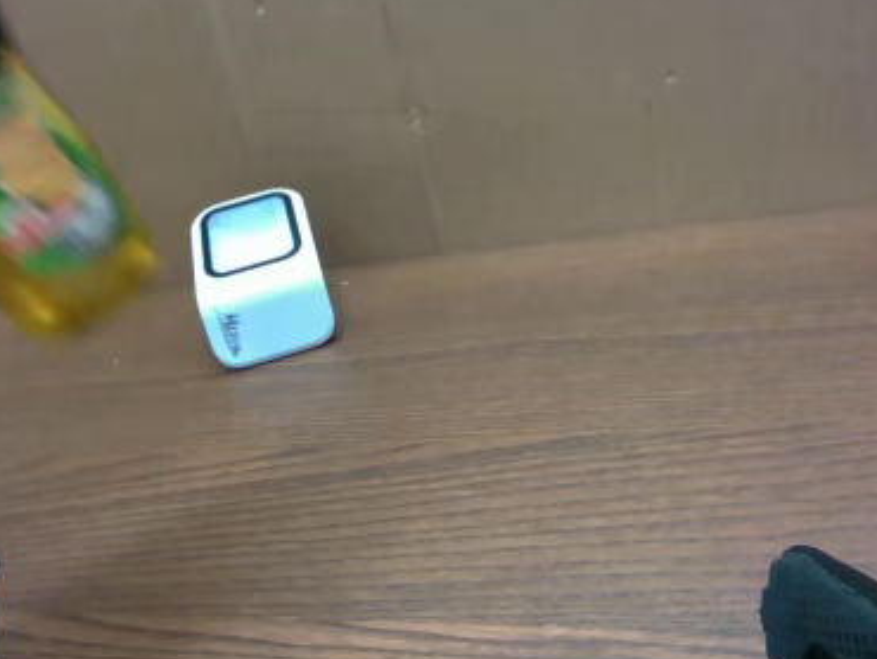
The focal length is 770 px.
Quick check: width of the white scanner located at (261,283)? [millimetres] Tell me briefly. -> roughly 91 millimeters
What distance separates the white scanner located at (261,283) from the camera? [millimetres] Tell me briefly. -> 533 millimeters.
